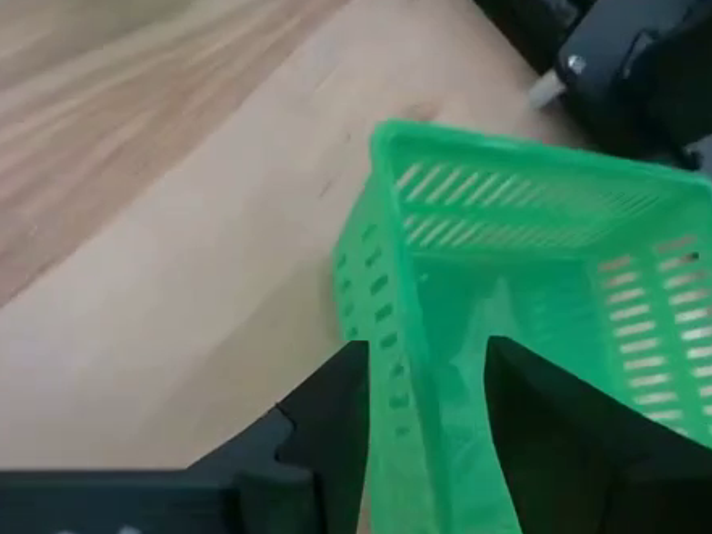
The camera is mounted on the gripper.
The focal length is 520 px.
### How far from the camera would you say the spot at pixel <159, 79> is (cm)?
16.4

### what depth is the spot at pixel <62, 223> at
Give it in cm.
13.6

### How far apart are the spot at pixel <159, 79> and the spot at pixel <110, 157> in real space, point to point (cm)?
3.2

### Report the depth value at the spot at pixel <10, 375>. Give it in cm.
12.0

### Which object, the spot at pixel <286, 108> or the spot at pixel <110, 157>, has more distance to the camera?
spot at pixel <286, 108>

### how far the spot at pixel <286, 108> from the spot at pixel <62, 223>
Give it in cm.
8.2

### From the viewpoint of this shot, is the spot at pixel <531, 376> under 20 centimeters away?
yes

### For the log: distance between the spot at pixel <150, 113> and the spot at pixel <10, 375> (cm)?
8.2

